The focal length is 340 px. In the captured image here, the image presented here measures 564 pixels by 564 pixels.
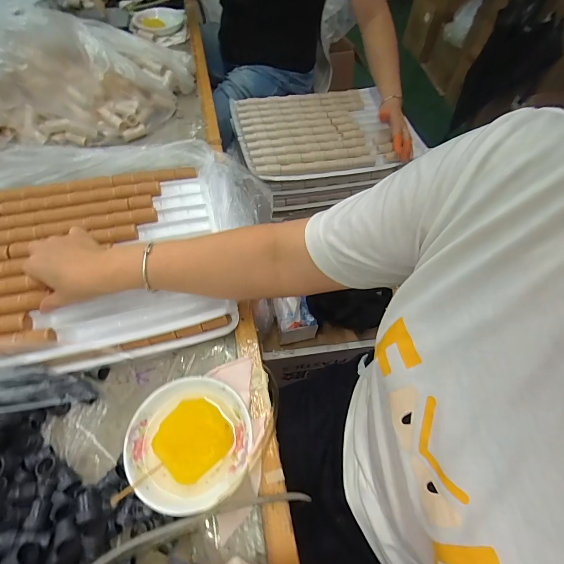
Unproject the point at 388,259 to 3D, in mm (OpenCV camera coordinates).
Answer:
(90, -19, 286)

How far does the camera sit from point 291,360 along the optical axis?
2.774ft

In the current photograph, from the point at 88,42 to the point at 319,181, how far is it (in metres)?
0.522

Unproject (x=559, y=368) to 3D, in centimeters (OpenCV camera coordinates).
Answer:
(14.5, 4.5, 17.7)

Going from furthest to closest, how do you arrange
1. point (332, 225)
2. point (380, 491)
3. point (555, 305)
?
point (380, 491)
point (332, 225)
point (555, 305)

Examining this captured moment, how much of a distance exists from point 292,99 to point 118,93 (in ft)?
1.432

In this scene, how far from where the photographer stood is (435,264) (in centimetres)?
23.3

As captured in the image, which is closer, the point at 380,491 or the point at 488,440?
the point at 488,440

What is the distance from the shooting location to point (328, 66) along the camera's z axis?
3.821 ft

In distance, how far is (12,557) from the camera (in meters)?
0.290

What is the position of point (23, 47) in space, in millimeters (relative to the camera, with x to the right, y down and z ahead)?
(-384, -348, 502)

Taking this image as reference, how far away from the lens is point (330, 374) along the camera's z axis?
551 mm

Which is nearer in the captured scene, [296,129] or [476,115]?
[296,129]

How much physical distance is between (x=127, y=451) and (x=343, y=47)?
68.00 inches

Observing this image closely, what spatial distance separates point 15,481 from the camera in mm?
350

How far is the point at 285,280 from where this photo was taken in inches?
15.33

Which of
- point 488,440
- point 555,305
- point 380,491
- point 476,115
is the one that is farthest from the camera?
point 476,115

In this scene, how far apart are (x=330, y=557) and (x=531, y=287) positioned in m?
0.390

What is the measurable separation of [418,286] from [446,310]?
0.027 metres

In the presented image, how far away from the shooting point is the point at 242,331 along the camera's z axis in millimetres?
450

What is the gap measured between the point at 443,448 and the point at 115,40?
881 millimetres

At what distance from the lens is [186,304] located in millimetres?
449

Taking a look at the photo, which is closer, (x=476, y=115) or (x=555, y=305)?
(x=555, y=305)
